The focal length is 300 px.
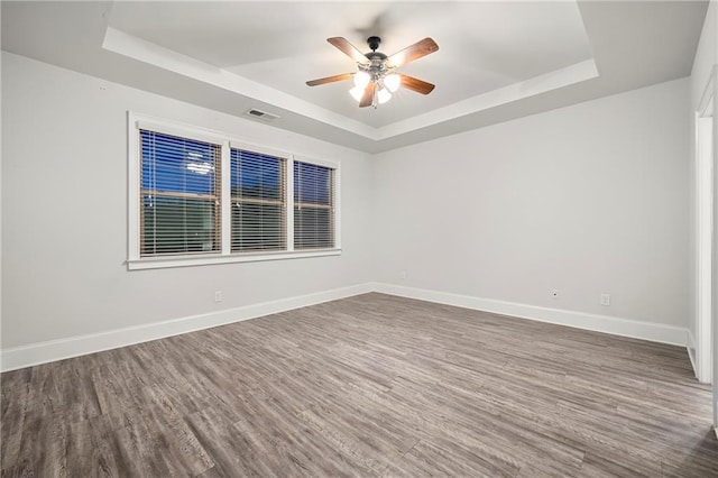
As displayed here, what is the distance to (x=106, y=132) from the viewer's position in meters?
3.04

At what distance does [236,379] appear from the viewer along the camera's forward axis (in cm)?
236

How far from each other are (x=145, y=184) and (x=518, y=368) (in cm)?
415

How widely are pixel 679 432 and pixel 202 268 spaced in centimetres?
434

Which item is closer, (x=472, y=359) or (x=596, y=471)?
(x=596, y=471)

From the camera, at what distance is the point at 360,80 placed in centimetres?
280

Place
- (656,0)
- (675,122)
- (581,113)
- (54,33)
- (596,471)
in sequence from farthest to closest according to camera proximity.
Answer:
(581,113)
(675,122)
(54,33)
(656,0)
(596,471)

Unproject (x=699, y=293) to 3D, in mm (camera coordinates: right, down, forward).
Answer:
(2693, 430, 2361)

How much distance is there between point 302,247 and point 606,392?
398 centimetres

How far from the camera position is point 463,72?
130 inches

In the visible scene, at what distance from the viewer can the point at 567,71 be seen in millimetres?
3172

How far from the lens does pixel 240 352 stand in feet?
9.55

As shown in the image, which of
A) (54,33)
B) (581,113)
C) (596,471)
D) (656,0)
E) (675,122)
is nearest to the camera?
(596,471)

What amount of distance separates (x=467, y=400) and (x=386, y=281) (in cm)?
374

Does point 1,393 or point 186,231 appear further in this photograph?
point 186,231

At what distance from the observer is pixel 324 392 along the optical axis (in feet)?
7.13

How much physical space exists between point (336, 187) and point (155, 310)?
325 centimetres

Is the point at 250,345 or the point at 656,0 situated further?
the point at 250,345

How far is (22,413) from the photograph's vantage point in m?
1.93

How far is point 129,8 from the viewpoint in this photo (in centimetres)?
232

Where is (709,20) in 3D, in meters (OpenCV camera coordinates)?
(2.35, -1.46, 2.00)

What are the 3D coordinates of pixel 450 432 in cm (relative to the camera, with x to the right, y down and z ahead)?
(53, 111, 172)

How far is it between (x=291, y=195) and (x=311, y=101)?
143 cm
